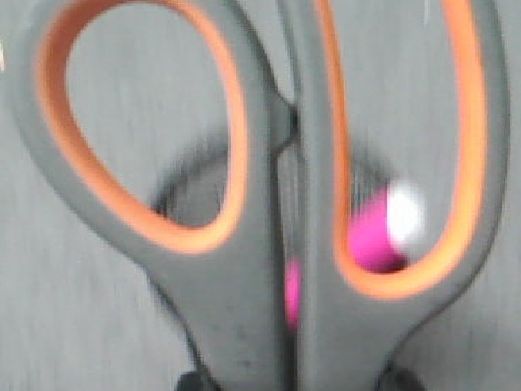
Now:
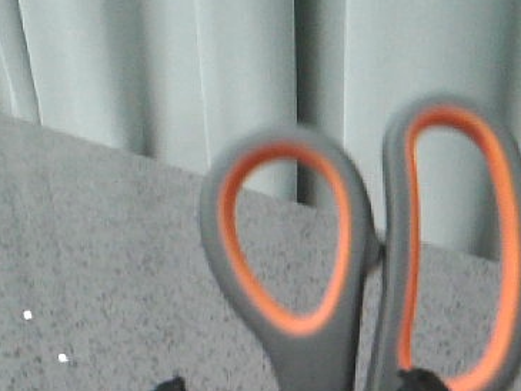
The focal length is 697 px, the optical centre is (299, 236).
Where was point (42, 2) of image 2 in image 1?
out of view
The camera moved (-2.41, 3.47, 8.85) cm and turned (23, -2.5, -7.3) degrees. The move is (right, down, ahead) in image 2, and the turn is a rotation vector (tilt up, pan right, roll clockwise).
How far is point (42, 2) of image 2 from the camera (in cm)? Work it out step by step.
Same point in image 1: out of view, so can't triangulate
Estimated depth ≈ 56.3 cm
